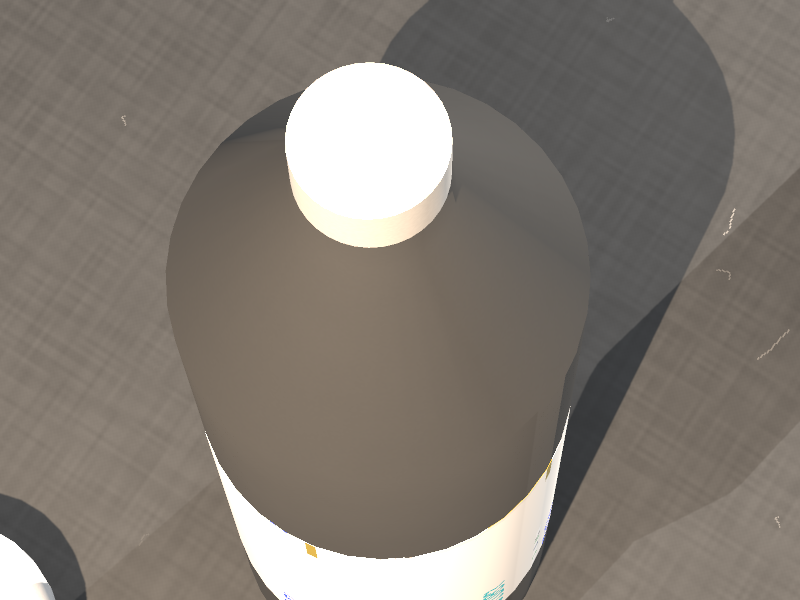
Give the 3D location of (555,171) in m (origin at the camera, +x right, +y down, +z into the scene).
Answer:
(0.032, -0.027, 0.557)

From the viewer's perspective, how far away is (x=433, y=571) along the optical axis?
0.64 meters

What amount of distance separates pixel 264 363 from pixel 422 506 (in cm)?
6.0

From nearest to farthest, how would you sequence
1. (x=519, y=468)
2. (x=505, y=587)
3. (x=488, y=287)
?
(x=488, y=287), (x=519, y=468), (x=505, y=587)

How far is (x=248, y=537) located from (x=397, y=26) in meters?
0.21

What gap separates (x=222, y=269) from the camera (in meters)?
0.53

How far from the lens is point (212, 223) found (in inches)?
21.06

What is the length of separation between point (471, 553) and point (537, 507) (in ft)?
0.09

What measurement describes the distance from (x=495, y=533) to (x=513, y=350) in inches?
4.21

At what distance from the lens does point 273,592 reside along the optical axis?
726mm

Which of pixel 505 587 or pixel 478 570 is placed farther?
pixel 505 587

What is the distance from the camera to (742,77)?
0.81 m

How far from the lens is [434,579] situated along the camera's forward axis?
25.38 inches

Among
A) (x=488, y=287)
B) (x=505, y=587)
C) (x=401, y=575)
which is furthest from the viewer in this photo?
(x=505, y=587)

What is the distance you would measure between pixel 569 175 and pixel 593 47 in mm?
42

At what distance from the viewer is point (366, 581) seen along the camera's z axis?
641 millimetres

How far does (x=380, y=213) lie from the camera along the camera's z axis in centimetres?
47.4

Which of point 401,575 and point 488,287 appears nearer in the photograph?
point 488,287

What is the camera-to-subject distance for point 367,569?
0.63 metres

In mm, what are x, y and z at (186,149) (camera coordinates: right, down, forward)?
(-65, -46, 810)

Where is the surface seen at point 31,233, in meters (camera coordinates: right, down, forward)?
(-0.111, -0.020, 0.802)

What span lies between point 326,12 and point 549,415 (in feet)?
0.94
